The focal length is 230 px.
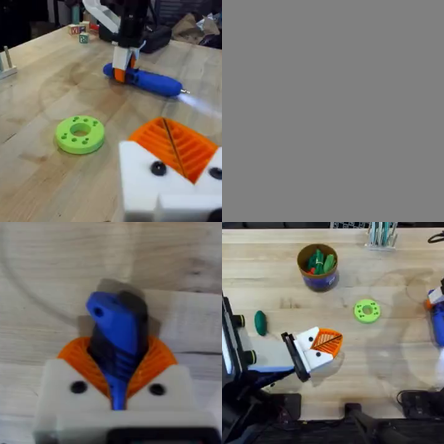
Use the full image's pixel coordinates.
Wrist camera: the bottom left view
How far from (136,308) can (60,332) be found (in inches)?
3.04

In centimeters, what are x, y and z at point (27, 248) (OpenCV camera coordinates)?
(-6.4, -6.4, 17.1)

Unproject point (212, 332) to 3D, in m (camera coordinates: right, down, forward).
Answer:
(0.090, 0.000, 0.199)

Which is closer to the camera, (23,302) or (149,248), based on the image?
(149,248)

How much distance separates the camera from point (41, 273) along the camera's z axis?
0.181 metres

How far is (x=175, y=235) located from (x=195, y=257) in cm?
2.3

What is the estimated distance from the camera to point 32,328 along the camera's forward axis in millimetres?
211

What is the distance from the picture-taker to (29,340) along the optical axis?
0.218 m

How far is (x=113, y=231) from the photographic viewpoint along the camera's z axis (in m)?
0.160

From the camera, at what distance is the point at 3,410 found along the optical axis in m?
0.282

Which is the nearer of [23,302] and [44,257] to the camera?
[44,257]

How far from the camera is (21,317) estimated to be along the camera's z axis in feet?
0.673

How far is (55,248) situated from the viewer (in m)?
0.169

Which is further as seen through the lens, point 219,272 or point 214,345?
point 214,345

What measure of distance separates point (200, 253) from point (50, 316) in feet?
0.436

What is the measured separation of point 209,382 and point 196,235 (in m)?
0.147

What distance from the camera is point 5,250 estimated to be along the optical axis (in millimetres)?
173
